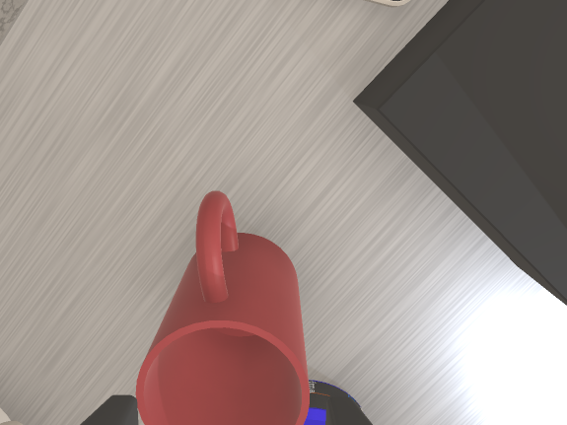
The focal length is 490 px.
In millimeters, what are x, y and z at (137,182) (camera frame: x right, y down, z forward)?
(-81, -16, 266)

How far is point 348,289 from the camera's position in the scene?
0.937 ft

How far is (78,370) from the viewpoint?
29.8 centimetres

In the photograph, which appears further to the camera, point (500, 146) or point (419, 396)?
point (419, 396)

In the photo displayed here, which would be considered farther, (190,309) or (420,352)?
(420,352)

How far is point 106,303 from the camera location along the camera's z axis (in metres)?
0.286

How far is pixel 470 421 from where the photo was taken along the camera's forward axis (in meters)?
0.312

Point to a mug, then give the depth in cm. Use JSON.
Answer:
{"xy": [226, 366], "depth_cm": 25.8}

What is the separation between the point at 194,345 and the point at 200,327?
8.8cm

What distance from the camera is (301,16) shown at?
24.5 centimetres

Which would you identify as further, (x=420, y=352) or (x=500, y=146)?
(x=420, y=352)

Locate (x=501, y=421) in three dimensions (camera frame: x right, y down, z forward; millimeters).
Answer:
(140, 134, 313)

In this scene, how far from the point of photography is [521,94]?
0.194 m

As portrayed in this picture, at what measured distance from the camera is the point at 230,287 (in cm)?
20.4

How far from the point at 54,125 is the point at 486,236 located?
0.246m

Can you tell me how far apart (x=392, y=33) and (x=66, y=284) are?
0.750 ft

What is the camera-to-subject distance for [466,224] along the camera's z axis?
0.276 m

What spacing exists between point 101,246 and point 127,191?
1.44 inches
